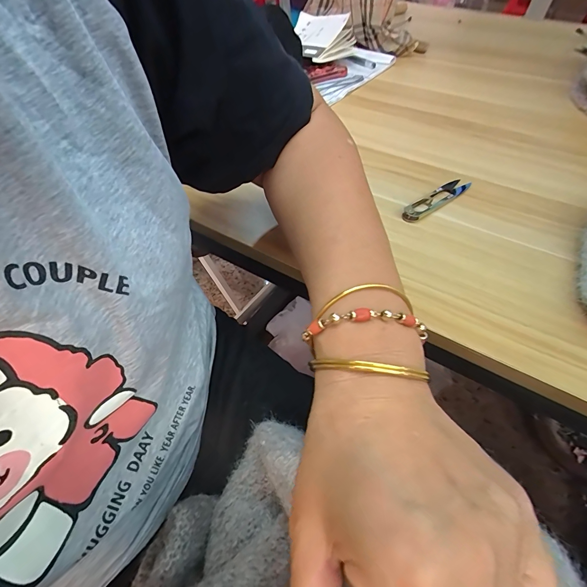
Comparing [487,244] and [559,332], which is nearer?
[559,332]

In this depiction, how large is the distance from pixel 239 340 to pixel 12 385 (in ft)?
0.709

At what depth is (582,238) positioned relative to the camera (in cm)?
30.9

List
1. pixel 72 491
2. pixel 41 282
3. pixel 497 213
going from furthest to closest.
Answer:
pixel 497 213, pixel 72 491, pixel 41 282

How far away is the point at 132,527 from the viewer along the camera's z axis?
0.774 feet

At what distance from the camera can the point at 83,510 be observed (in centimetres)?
19.3

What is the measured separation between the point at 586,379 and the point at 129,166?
316mm

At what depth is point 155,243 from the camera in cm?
17.8

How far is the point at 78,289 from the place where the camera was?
149mm

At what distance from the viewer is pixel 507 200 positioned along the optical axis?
1.175 feet

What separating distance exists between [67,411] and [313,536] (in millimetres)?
123

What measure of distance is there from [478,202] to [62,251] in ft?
1.217

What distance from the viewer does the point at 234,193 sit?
0.377m

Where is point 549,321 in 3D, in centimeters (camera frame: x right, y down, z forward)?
(19.9, 2.2, 26.2)

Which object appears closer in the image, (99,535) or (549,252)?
(99,535)

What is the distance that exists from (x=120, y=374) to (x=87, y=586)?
0.157 m

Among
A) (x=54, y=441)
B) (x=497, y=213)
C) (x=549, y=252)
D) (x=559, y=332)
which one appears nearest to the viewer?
(x=54, y=441)

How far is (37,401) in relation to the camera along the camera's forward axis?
0.485 ft

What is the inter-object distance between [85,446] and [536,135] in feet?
1.951

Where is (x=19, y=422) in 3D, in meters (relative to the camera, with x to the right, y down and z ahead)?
(-0.118, 0.056, 0.146)

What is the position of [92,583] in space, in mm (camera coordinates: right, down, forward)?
(-132, 190, 221)

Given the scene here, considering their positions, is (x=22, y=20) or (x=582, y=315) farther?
(x=582, y=315)

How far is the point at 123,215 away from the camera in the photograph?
0.161 m
